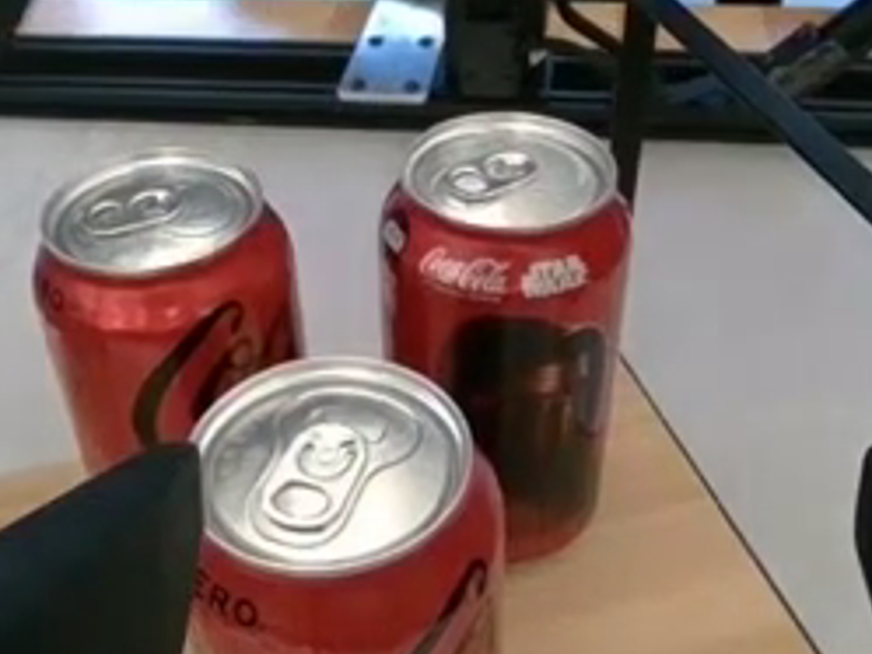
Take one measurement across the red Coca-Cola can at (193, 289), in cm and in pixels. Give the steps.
Physical size ≈ 6.3 cm
Endpoints: (48, 334), (292, 259)
Size in pixels = √((292 − 48)² + (334 − 259)²) = 255 px
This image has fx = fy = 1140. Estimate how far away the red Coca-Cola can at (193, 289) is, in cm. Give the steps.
Distance = focal length × physical size ÷ size in pixels = 1140 × 6.3 ÷ 255 = 28.2 cm
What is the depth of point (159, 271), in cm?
26.5
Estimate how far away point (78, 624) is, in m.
0.078
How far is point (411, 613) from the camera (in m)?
0.198
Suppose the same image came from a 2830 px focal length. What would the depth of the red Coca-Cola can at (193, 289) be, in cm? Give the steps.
Distance = focal length × physical size ÷ size in pixels = 2830 × 6.3 ÷ 255 = 69.9 cm
